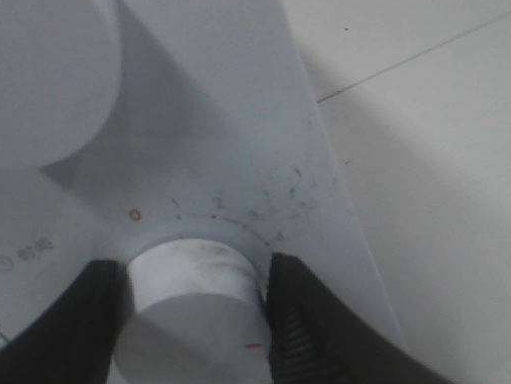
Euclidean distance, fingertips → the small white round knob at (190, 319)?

~12 mm

